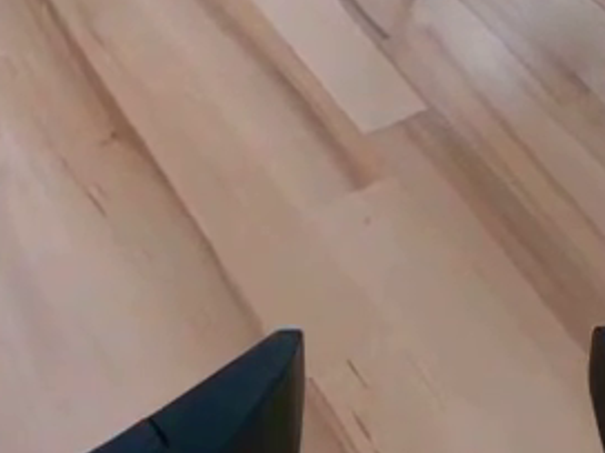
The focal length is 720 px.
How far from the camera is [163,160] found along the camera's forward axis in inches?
12.92

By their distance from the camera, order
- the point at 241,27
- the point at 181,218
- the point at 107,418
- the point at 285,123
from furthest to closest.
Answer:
the point at 241,27 > the point at 285,123 > the point at 181,218 > the point at 107,418

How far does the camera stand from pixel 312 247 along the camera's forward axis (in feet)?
1.02

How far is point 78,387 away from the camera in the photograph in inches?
10.57

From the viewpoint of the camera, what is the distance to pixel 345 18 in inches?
15.60

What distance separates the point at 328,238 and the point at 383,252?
2.5 centimetres

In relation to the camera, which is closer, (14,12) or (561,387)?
(561,387)

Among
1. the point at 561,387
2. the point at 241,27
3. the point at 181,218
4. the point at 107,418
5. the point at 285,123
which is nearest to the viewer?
the point at 107,418

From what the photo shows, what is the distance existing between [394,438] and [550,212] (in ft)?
0.46

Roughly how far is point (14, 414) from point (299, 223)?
0.13 meters

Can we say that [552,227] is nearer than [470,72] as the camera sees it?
Yes

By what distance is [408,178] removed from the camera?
0.34m

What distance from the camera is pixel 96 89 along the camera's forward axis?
346 millimetres

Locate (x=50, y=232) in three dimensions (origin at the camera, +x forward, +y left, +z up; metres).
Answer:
(0.302, 0.099, -0.002)

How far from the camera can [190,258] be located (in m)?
0.30

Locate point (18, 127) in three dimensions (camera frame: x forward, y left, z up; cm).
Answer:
(32.9, 12.1, 4.3)

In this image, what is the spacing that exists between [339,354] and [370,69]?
0.16 m

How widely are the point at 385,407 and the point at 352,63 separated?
0.18 meters

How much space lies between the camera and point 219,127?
34.2cm

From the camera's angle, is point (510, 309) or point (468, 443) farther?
point (510, 309)

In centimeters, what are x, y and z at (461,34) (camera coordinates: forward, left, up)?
(40.1, -9.0, 10.8)

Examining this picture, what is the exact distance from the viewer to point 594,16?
42.8 centimetres

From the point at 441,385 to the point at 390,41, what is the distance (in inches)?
7.72
